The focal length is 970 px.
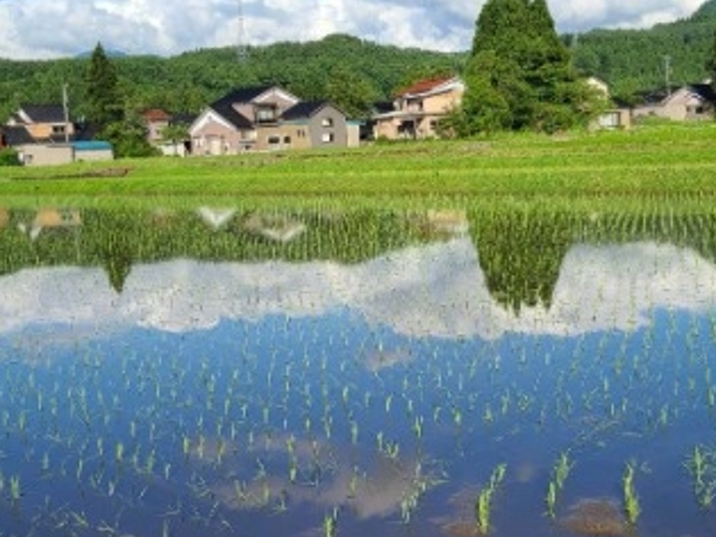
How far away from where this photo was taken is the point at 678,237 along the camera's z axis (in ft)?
66.2

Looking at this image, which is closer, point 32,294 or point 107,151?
point 32,294

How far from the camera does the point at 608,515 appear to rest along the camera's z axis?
643cm

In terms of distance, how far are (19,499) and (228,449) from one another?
1.75 meters

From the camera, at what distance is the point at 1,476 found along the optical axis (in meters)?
8.06

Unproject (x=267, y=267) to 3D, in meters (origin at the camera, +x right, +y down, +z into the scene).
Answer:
(-1.82, -0.02, 19.55)

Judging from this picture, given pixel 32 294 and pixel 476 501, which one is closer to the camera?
pixel 476 501

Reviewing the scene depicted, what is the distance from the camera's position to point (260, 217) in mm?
31044

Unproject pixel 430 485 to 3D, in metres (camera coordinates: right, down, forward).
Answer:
(0.55, 1.63, 7.22)

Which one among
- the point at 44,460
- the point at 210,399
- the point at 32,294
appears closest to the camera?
the point at 44,460

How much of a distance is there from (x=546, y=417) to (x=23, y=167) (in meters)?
60.2

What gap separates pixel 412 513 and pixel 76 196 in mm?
40652

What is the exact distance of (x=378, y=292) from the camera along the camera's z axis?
15.9m

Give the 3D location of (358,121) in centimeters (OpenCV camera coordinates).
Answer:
(2, -1077, 7140)

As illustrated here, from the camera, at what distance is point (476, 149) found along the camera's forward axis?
137 ft

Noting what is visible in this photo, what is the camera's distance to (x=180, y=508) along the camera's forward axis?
7049 mm

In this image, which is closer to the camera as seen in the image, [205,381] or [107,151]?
[205,381]

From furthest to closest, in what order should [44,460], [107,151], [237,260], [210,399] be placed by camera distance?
[107,151] → [237,260] → [210,399] → [44,460]

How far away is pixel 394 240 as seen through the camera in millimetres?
22598

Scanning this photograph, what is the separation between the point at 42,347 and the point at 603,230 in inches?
523

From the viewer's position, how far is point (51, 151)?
72.5m

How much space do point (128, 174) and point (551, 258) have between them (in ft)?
118

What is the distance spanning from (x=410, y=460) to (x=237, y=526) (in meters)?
1.71
